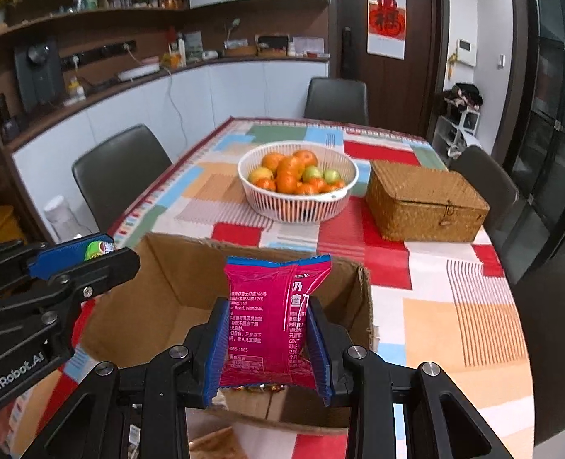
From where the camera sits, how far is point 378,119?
212.1 cm

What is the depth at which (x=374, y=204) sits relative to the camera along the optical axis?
20.20 inches

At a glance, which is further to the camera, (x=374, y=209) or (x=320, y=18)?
(x=320, y=18)

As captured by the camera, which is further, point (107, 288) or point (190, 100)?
point (190, 100)

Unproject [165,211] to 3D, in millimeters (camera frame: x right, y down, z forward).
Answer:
(-262, -41, 531)

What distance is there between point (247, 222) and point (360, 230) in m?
0.225

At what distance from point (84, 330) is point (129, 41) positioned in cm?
196.6

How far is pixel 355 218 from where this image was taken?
1.699ft

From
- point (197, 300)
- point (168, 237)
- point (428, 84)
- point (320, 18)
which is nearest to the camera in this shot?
point (168, 237)

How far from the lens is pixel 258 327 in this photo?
0.368 feet

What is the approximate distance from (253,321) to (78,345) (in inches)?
14.90

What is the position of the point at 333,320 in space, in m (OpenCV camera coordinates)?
(0.062, 0.109, 0.293)

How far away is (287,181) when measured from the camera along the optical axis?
1.580 ft

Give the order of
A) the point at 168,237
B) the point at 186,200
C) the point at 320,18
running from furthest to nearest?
the point at 320,18 > the point at 186,200 > the point at 168,237

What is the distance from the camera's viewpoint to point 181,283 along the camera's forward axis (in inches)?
12.00

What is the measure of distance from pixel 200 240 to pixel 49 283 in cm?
17.3

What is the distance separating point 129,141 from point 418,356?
1.008 meters

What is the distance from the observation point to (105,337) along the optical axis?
0.184 m

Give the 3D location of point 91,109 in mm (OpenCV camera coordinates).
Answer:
(-796, -520, 770)

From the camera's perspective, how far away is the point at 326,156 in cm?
61.9

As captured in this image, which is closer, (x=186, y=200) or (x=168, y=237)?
(x=168, y=237)

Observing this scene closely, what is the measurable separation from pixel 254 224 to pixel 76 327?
1.283ft

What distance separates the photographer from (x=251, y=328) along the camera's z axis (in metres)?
0.112
